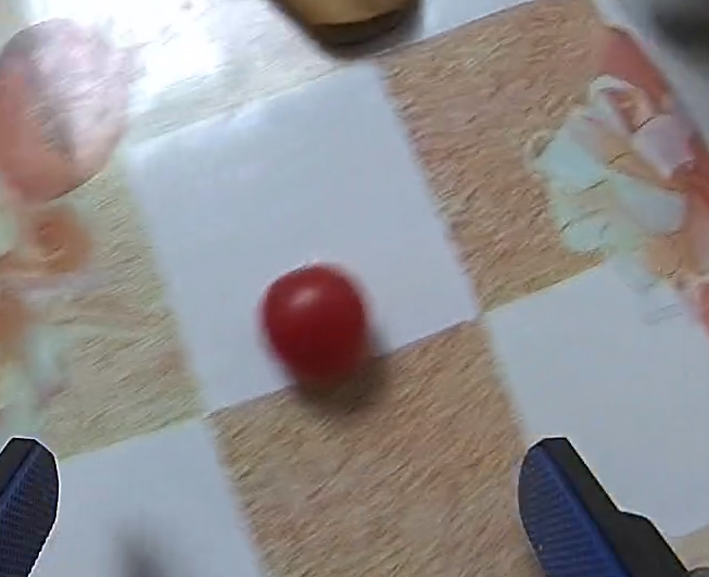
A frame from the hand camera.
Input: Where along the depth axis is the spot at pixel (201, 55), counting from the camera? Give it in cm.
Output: 15.8 centimeters
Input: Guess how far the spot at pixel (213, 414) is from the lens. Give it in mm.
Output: 143 millimeters
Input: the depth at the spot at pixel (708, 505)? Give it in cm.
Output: 13.7 centimeters
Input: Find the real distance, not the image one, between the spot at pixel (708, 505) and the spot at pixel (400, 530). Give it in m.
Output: 0.074 meters
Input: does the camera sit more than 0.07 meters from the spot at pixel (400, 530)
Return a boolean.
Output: True
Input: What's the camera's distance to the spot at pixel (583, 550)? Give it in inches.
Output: 3.6 inches
